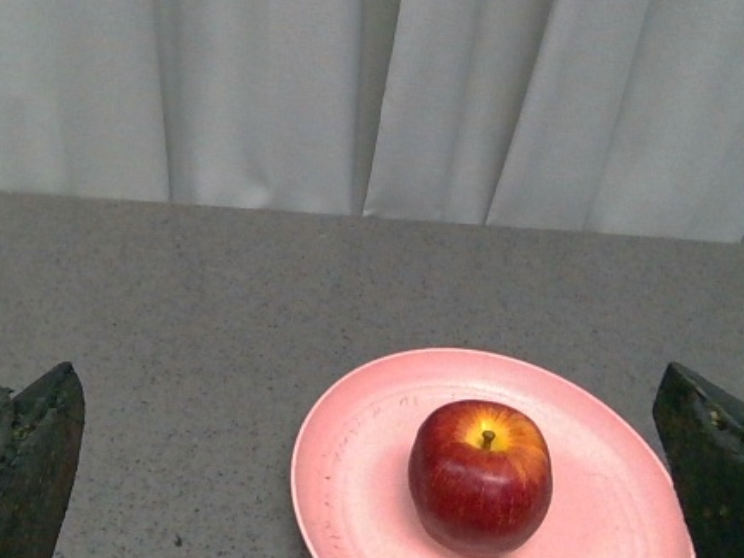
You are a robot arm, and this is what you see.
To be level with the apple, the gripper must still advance 7 in.
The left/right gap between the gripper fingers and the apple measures 3 in right.
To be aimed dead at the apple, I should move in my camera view down.
